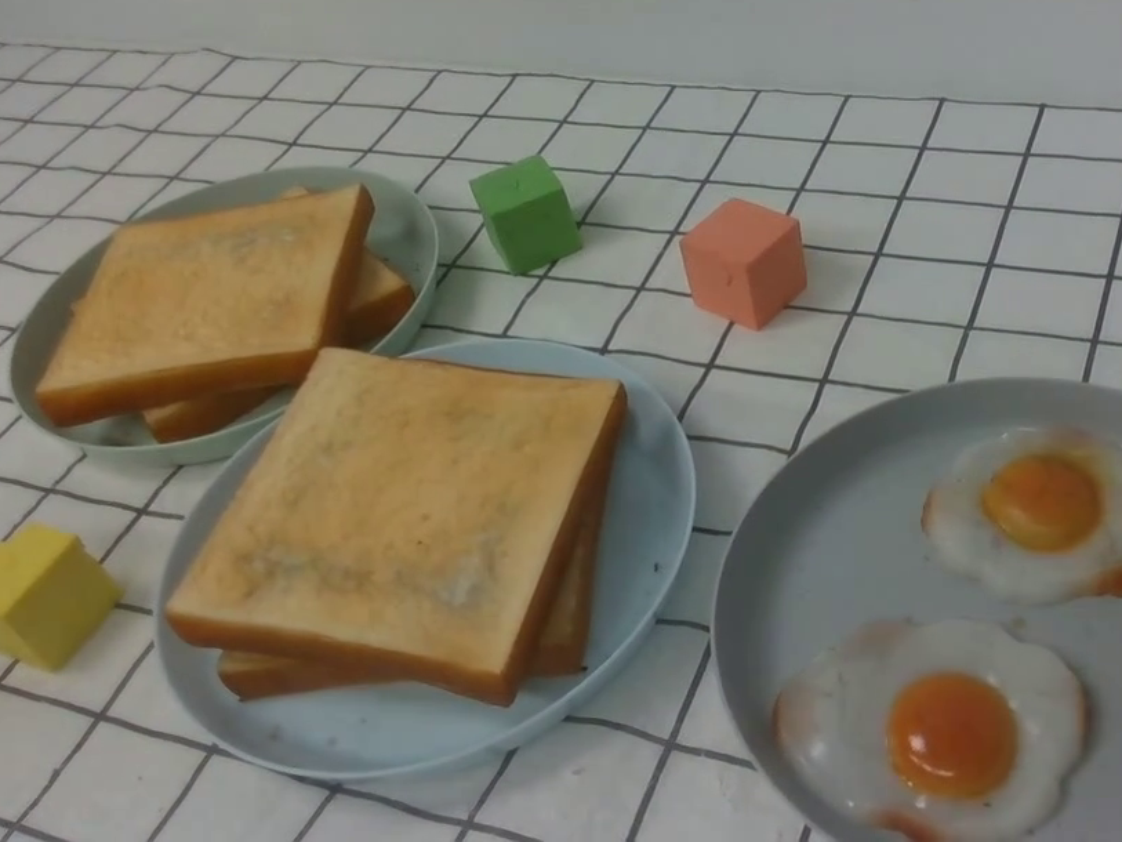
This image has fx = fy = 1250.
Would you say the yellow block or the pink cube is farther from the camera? the pink cube
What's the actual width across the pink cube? 2.2 in
